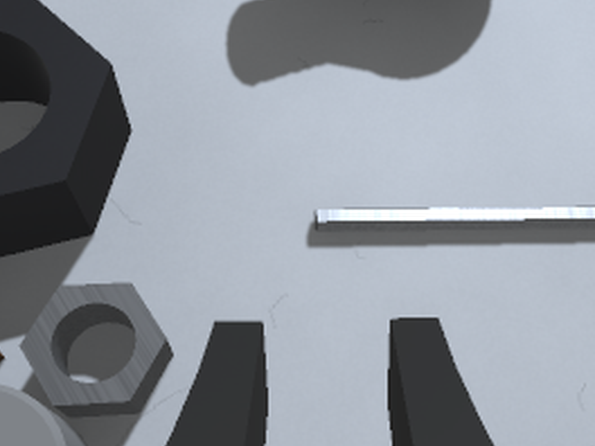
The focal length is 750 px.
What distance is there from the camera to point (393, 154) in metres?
0.145

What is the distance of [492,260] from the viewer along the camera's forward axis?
0.447ft

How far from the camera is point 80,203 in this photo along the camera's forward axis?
0.125m

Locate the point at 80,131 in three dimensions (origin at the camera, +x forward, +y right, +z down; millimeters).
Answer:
(120, -34, -14)

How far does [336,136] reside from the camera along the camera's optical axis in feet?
0.480

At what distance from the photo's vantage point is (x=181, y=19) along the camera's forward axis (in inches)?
6.15

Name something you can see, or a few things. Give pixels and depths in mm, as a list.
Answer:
- hex key [584, 217]: 136 mm

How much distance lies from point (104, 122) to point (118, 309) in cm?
3.2

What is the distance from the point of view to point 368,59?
0.154 metres

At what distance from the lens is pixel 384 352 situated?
128 mm

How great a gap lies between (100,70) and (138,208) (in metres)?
0.025

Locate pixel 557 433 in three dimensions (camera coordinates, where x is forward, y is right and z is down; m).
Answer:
(0.123, 0.044, 0.036)

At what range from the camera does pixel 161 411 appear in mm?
122
